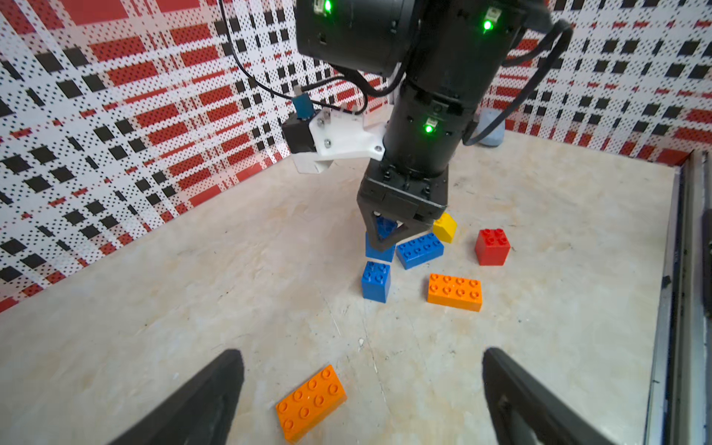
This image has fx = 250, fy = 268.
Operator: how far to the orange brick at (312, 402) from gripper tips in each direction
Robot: 0.046 m to the left, 0.171 m down and 0.080 m forward.
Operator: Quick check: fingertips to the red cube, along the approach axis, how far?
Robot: 0.224 m.
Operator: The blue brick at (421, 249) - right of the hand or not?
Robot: Yes.
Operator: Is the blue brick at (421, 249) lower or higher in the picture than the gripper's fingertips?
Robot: Higher.
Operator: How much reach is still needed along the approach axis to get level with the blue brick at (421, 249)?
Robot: 0.243 m.
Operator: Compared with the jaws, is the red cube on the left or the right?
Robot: Right.
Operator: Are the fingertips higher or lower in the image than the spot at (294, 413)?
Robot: Higher.
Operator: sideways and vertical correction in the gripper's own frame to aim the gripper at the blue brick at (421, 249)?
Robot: 0.089 m to the right and 0.111 m down.
